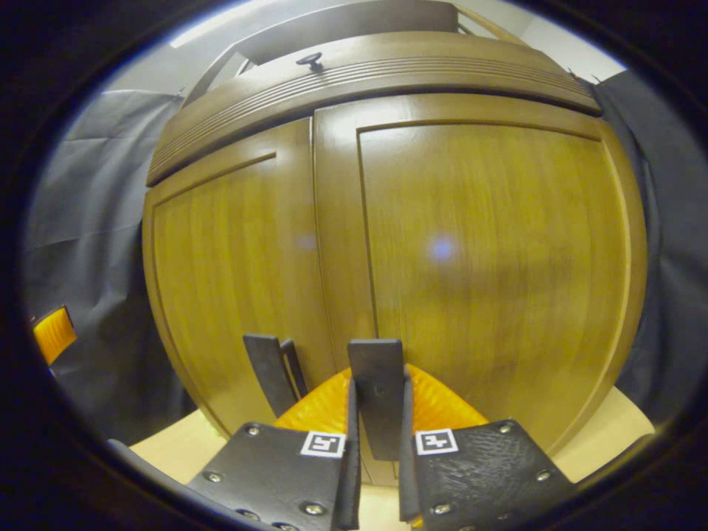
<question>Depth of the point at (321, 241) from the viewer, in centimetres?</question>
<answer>16.6 centimetres or so.</answer>
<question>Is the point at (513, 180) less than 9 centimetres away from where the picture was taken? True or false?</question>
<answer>False.</answer>
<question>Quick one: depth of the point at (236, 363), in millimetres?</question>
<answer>211 millimetres, roughly.</answer>
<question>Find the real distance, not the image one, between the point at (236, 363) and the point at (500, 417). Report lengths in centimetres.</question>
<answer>27.3 centimetres or so.</answer>
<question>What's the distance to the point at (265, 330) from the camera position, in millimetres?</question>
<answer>193 millimetres or so.</answer>
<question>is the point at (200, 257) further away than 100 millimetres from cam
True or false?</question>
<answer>True.</answer>
